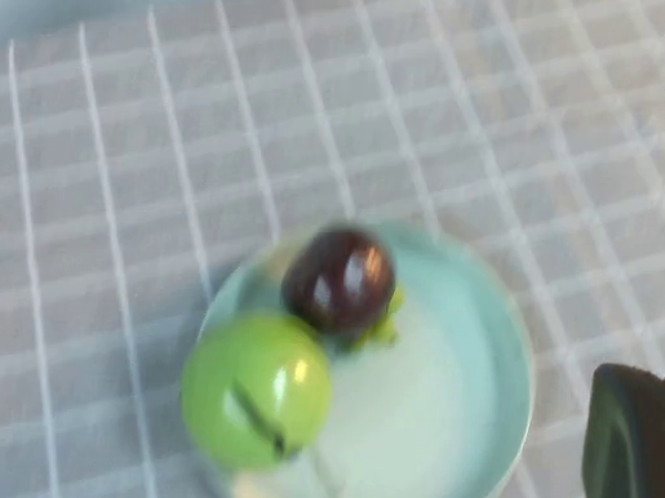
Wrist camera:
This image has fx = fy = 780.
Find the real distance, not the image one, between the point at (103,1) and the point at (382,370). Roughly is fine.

around 0.37 m

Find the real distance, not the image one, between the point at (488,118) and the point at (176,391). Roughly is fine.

around 0.27 m

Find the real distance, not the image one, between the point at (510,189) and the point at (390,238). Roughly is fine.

around 0.09 m

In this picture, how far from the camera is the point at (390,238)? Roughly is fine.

around 0.48 m

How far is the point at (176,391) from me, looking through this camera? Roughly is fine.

around 0.44 m

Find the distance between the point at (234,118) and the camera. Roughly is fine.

around 0.53 m

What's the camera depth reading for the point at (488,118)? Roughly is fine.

around 0.53 m

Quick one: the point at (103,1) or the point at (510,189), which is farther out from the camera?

the point at (103,1)

